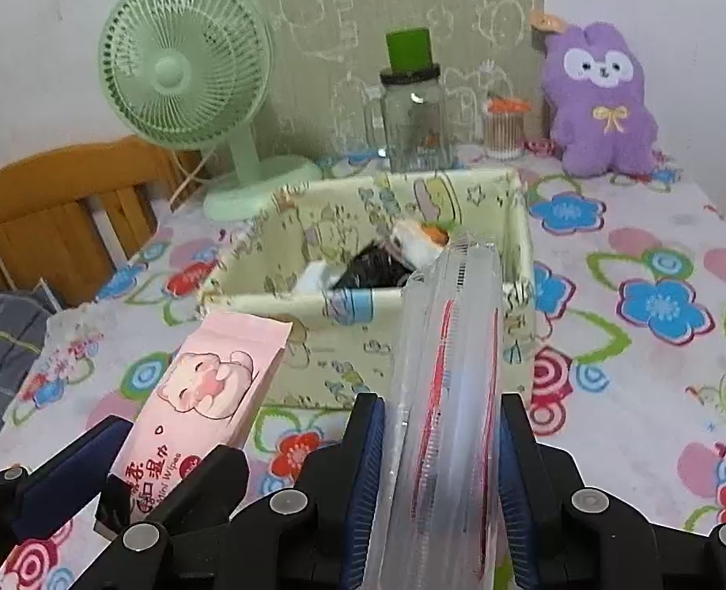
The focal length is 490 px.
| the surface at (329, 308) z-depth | 0.259 m. |
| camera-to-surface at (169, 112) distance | 0.492 m. |
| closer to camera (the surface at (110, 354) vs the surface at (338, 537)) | The surface at (338, 537). |
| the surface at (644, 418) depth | 0.257 m. |
